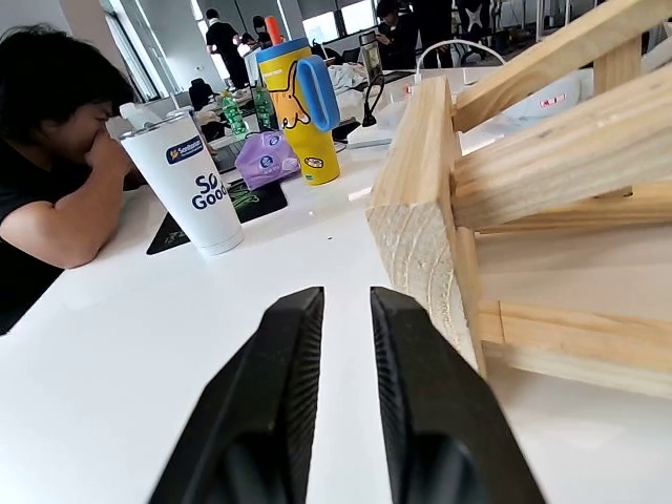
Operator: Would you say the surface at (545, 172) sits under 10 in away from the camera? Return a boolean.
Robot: True
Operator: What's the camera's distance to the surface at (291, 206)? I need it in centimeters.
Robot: 51.9 cm.
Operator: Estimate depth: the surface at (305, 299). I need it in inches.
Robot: 3.4 in.
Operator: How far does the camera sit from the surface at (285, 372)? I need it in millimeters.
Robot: 61 mm.
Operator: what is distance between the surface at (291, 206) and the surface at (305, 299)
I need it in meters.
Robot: 0.456 m.
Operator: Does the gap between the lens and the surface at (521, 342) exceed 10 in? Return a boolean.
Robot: False
